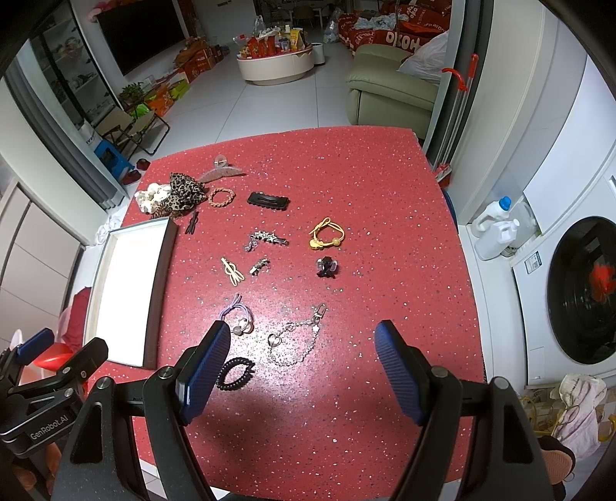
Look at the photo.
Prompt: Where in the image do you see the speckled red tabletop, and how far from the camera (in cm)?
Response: <385, 192>, 42.1 centimetres

